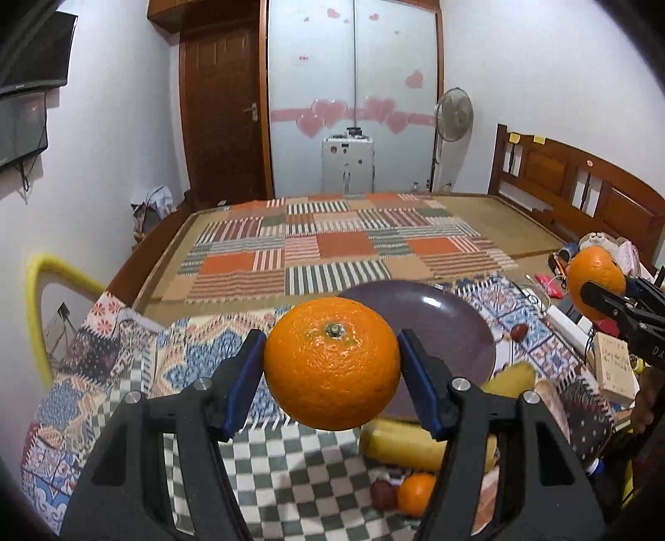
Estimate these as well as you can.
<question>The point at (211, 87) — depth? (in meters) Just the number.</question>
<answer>1.845</answer>
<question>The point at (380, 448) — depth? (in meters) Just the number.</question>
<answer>0.144</answer>
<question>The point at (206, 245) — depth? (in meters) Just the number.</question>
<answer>0.872</answer>
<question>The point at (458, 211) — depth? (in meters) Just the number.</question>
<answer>1.151</answer>
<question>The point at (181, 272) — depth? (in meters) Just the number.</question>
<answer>0.720</answer>
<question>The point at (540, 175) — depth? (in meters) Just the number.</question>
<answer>1.016</answer>
